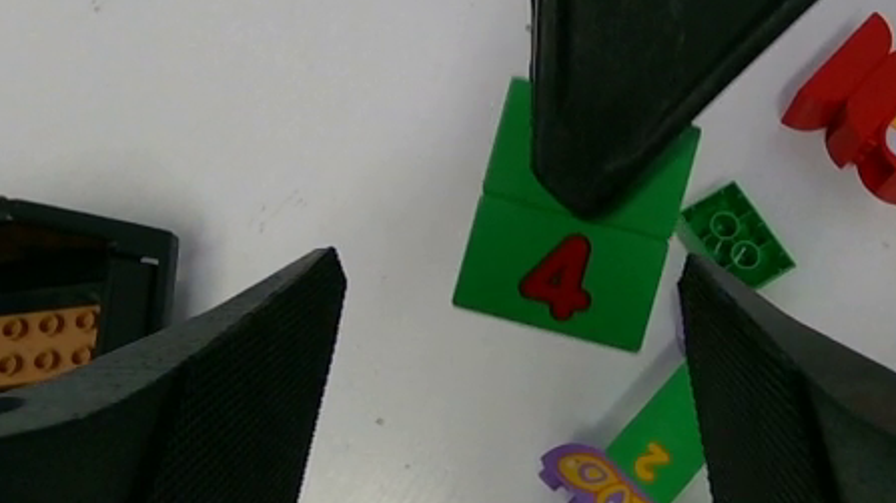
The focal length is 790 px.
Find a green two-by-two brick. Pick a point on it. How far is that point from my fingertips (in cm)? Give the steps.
Where the fingertips would meet: pixel (507, 270), depth ~ 14.9 cm
Green two-by-two brick: pixel (526, 223), depth ~ 12.5 cm
Ahead = object depth - fingertip depth = 12.5 - 14.9 = -2.4 cm
Right of the fingertips ~ 0.4 cm
Down from the fingertips ~ -1.0 cm
Total distance = sqrt(ahead**2 + right**2 + down**2) = sqrt((-2.4)**2 + 0.4**2 + (-1.0)**2) = 2.6 cm
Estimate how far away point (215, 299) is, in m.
0.364
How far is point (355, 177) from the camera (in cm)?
38.7
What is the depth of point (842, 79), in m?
0.369
